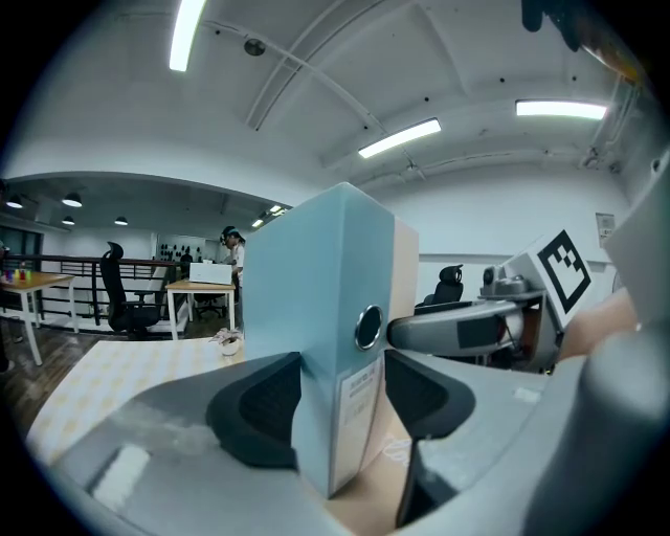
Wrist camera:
<question>The blue binder near [314, 293] vs point [405, 205]: is the first one farther from the camera? Format: JSON</question>
<answer>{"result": false}</answer>
<question>what is distance between the blue binder near [314, 293] and point [326, 408]
In m, please. Round it. Format: JSON</question>
<answer>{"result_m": 0.07}</answer>
<question>Work out how far point [324, 170] is from the camera's viewpoint. In m, please. Round it. Format: JSON</question>
<answer>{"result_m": 2.98}</answer>
<question>Need the closer of point [324, 283] and point [298, 342] to the camera. Format: JSON</question>
<answer>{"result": "point [324, 283]"}</answer>
